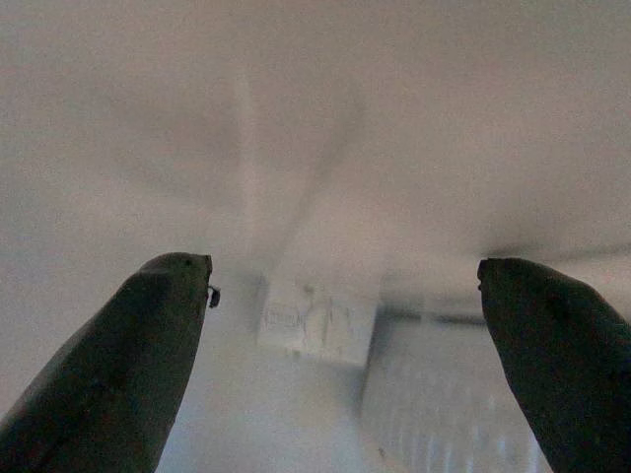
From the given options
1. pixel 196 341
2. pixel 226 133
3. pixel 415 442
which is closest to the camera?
pixel 226 133

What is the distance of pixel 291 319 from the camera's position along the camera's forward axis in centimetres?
26.3

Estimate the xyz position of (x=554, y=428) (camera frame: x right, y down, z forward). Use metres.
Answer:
(0.041, 0.034, 0.070)

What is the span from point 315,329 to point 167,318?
0.665 ft

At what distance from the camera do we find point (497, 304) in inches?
3.48

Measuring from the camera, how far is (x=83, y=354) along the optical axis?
0.198ft

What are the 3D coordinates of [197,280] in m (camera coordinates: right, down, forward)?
(-0.026, 0.010, 0.085)

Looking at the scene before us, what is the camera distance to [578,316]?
69 millimetres

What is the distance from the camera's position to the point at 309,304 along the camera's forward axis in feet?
0.87

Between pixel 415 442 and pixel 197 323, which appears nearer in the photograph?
pixel 197 323

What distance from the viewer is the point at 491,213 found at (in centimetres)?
7.4

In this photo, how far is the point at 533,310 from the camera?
7.8 cm

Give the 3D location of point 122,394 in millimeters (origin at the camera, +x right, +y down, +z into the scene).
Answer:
(-29, 24, 59)

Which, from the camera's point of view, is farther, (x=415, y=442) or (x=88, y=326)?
(x=415, y=442)

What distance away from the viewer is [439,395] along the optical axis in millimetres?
203

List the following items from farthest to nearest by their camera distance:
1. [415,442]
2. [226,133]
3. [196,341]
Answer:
[415,442]
[196,341]
[226,133]

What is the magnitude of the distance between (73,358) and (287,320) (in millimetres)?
208

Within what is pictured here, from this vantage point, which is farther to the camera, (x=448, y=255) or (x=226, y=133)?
(x=448, y=255)

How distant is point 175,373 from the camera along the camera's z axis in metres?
0.07

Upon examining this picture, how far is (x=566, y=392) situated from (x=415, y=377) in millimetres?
173

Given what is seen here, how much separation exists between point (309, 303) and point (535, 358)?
0.646 feet

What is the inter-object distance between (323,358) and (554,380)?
21.0 centimetres

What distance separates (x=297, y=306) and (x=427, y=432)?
0.11 m
